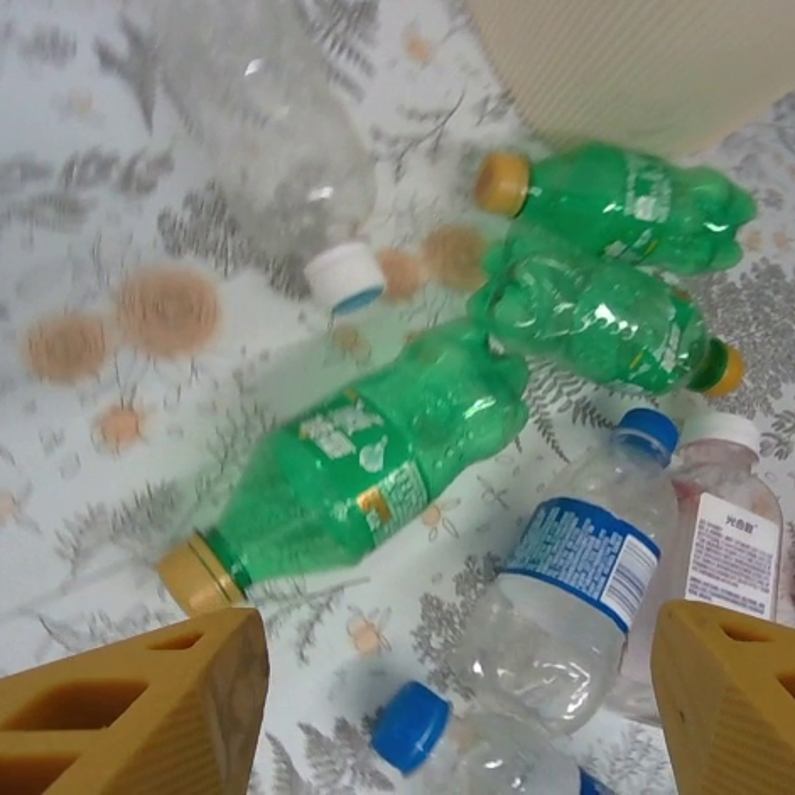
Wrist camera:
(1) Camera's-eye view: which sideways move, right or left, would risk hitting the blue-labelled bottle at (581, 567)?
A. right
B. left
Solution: A
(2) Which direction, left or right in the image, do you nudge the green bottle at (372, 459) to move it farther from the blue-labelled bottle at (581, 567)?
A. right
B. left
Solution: B
